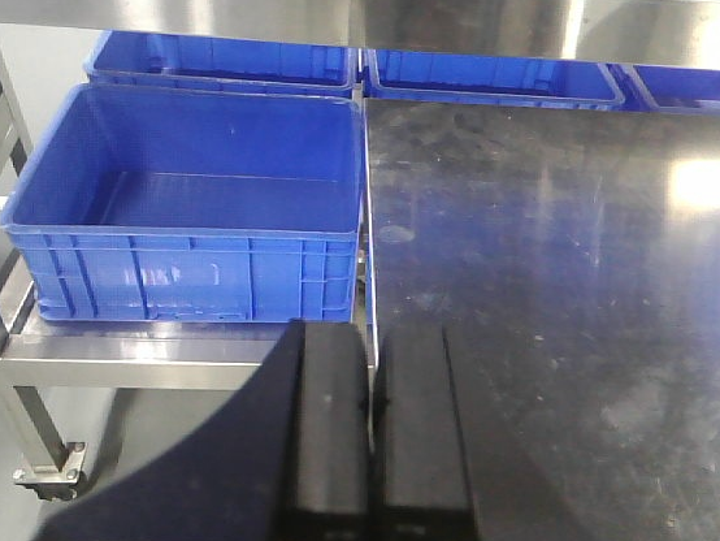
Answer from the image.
Pick the farther one: the spot at pixel column 514, row 466 or the caster at column 51, row 476.
[A] the caster at column 51, row 476
[B] the spot at pixel column 514, row 466
Answer: [A]
200 millimeters: is the spot at pixel column 679, row 9 farther than that from the camera?
[A] Yes
[B] No
Answer: [A]
I need the actual distance from the spot at pixel column 272, row 474 to the caster at column 51, row 476, not the on-screen one.
[A] 1171 millimeters
[B] 1746 millimeters
[C] 2603 millimeters
[D] 786 millimeters
Answer: [A]
State how much farther from the camera the spot at pixel column 360, row 40 is than the spot at pixel column 272, row 474.
[A] 431 millimeters
[B] 286 millimeters
Answer: [A]
Looking at this photo, what's the depth of the spot at pixel column 108, row 245?
[A] 1111 millimeters
[B] 551 millimeters
[C] 388 millimeters
[D] 782 millimeters
Answer: [D]
distance camera the spot at pixel column 311, row 195
[A] 1106 millimeters
[B] 1964 millimeters
[C] 3490 millimeters
[D] 622 millimeters
Answer: [A]
For this image, determine the depth of the spot at pixel column 273, row 105.
[A] 1737 millimeters
[B] 1031 millimeters
[C] 613 millimeters
[D] 364 millimeters
Answer: [B]
Determine the distance from the spot at pixel column 108, row 245 to the spot at pixel column 273, row 105.
[A] 242 millimeters
[B] 381 millimeters
Answer: [B]
